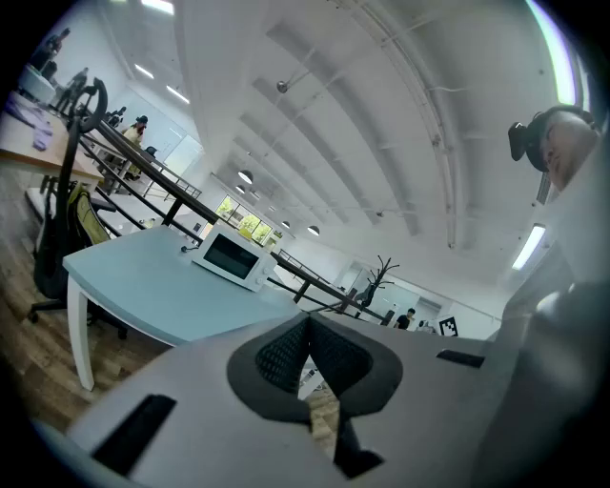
Roughly how far is the microwave at [232, 257] from the spot at pixel [248, 143] in the actual scene? I need it in cm. Round it. Don't use digits.
Answer:
Five hundred fifty centimetres.
How distant is the spot at pixel [175, 191] from the spot at pixel [357, 244]? I need it in cm. Round it. Don't use digits.
Answer:
Five hundred twenty-three centimetres.
Work out how far the spot at pixel [257, 279] is from the camera's viewpoint. I need it in cm. Round it. Don't use digits.
Answer:
Eighty-three centimetres.
Could you tell me how far apart the spot at pixel [300, 172] and the spot at pixel [362, 207] really are? I need it in cm. Round it. Don't use digits.
Answer:
Two hundred thirty-five centimetres.
Report the point-to-point distance between the spot at pixel [257, 279] and the spot at pixel [176, 208]. I need it in cm. Round it. Don't use digits.
Answer:
Seventy-nine centimetres.
please estimate depth for the microwave at [232, 257]
I need it in cm. Round it. Don't use digits.
Answer:
Seventy-four centimetres.
The spot at pixel [175, 191] is how far from the camera? I need it in cm. Round it. Don't use digits.
Answer:
Seventy-seven centimetres.
How far does the camera sit from the spot at pixel [300, 172]? I need it in cm. Round it. Don't use digits.
Answer:
Four hundred fifty-five centimetres.
